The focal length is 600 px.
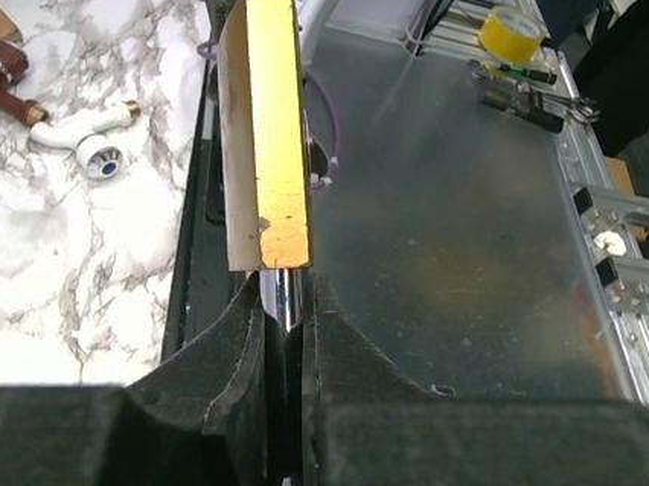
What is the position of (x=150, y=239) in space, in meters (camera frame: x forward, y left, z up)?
(0.579, 0.170, 0.003)

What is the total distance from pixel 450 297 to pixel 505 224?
15.0 cm

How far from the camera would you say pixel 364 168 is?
0.724 meters

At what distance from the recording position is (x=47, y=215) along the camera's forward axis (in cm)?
55.7

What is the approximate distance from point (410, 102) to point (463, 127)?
8.2 centimetres

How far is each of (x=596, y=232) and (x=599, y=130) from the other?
96.8 centimetres

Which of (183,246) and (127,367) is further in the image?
(183,246)

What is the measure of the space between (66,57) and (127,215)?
0.223 m

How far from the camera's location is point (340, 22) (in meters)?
0.854

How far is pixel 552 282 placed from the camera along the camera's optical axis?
2.381ft

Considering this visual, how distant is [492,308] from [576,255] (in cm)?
17.3

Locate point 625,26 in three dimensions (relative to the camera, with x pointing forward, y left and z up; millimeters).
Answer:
(1469, -755, 543)

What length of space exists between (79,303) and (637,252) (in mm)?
685

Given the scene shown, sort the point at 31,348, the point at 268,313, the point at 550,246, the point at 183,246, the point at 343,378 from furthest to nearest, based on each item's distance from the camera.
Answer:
the point at 550,246, the point at 183,246, the point at 31,348, the point at 268,313, the point at 343,378

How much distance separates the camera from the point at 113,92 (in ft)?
2.163

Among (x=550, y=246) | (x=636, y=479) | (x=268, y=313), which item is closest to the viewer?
(x=636, y=479)

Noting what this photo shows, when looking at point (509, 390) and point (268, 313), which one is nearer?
point (268, 313)

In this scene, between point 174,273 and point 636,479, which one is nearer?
point 636,479

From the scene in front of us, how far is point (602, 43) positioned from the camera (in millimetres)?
1545

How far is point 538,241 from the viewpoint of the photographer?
0.754 meters

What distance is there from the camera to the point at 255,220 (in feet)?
0.343

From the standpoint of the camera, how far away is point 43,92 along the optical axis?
0.628 metres

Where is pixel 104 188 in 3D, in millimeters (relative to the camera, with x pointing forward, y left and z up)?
(593, 221, 55)
